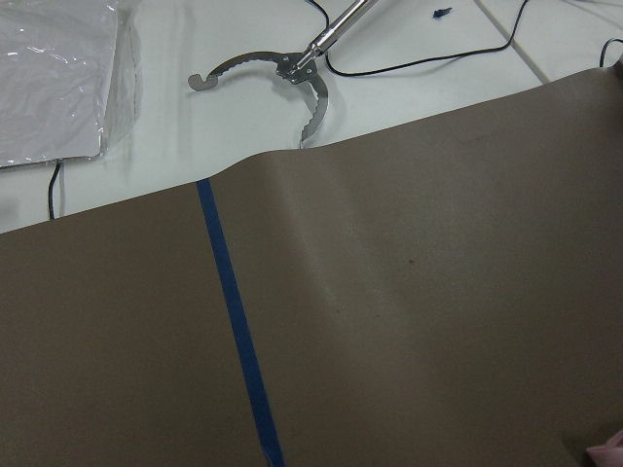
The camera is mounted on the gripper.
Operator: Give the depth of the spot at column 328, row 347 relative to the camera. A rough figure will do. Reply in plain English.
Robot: Approximately 278 mm.
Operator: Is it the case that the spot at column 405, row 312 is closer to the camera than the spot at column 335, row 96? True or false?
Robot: true
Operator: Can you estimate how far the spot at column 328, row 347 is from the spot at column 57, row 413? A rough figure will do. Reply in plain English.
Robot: Roughly 163 mm in a straight line.
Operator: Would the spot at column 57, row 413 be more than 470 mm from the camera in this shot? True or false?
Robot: false
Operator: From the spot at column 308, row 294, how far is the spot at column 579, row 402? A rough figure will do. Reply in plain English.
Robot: roughly 170 mm
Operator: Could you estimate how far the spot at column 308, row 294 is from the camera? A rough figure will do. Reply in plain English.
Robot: It's about 296 mm away.
